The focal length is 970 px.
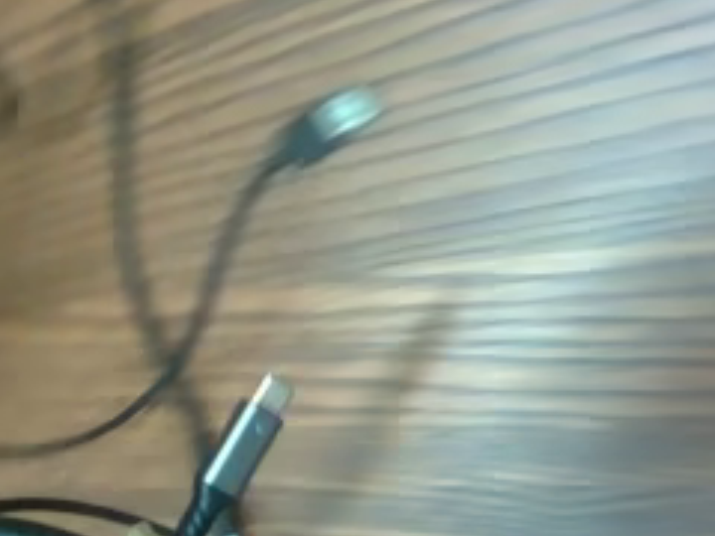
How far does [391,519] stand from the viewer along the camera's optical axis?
0.327 meters

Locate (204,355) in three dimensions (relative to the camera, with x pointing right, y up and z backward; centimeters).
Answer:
(-5.6, -3.2, -34.5)

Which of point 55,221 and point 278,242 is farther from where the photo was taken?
point 55,221

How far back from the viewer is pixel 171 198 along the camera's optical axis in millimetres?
346

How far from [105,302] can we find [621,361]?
18.0 centimetres

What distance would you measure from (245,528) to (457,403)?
0.295 ft

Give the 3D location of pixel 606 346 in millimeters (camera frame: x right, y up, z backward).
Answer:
(73, -24, -307)

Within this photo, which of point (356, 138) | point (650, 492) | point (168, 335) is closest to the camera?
point (650, 492)

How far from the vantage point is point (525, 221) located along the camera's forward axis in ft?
1.023

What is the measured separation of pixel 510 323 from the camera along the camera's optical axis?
31.4 cm

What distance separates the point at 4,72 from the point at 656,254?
244 millimetres

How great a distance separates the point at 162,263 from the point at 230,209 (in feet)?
0.109

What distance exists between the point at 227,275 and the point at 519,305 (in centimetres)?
10.0

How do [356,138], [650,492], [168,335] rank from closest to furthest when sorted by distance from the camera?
1. [650,492]
2. [356,138]
3. [168,335]

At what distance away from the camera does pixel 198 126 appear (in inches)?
13.46

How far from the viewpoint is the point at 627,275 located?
0.998 feet

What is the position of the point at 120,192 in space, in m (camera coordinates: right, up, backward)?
(-0.088, 0.028, -0.352)

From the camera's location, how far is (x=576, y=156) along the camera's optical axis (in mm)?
307

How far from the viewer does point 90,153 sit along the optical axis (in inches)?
13.97

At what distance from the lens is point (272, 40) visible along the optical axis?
1.092ft

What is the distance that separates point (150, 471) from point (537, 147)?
0.585 ft

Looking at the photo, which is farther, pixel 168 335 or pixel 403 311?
pixel 168 335
